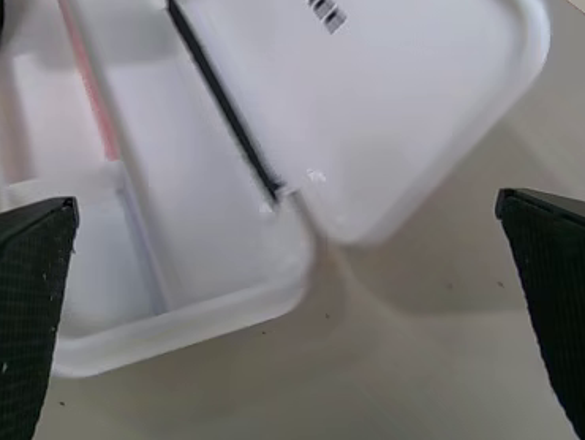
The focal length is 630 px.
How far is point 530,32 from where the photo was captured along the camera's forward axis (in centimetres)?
15.0

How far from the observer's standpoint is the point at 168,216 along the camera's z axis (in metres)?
0.214

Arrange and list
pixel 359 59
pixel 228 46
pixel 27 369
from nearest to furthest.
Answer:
1. pixel 27 369
2. pixel 359 59
3. pixel 228 46

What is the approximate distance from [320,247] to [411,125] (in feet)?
0.187

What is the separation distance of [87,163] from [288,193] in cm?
7.6

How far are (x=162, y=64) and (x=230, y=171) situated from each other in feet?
0.220

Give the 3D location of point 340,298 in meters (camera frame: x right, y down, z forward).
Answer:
(0.015, 0.025, 0.206)

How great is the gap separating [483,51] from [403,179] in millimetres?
41

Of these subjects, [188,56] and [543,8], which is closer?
[543,8]

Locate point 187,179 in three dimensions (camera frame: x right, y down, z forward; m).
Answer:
(-0.038, -0.015, 0.224)

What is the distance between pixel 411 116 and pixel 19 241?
0.127 m

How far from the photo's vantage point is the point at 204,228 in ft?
0.696

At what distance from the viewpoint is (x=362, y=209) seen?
19.0 centimetres

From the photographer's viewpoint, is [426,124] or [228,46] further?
[228,46]

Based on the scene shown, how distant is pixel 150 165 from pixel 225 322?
0.071 meters

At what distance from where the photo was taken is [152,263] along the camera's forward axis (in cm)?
20.4

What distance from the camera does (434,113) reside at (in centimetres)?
17.2

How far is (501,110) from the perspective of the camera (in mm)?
157

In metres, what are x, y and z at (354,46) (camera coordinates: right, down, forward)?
(0.020, -0.055, 0.196)

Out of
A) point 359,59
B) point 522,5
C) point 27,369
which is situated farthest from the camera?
point 359,59

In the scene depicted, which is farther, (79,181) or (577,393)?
(79,181)

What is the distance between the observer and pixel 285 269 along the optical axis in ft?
0.667

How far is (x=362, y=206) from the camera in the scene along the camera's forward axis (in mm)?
190
